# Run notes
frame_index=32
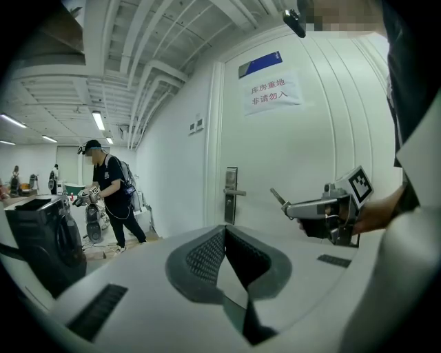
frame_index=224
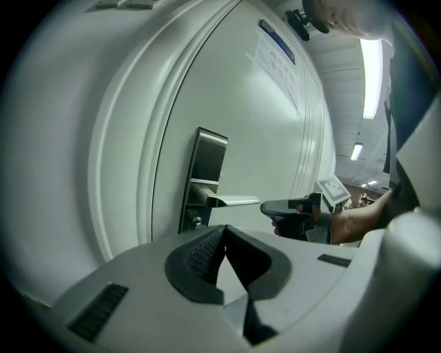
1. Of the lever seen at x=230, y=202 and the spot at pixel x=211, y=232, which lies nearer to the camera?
the spot at pixel x=211, y=232
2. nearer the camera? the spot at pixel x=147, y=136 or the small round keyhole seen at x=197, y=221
the spot at pixel x=147, y=136
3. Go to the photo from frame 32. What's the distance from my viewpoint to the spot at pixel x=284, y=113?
14.3 inches
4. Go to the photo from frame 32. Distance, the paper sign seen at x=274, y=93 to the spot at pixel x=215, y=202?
26.5 inches
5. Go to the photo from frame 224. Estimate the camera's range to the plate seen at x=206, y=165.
8.2 inches
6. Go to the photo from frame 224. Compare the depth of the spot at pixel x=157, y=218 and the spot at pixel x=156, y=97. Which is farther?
the spot at pixel x=157, y=218
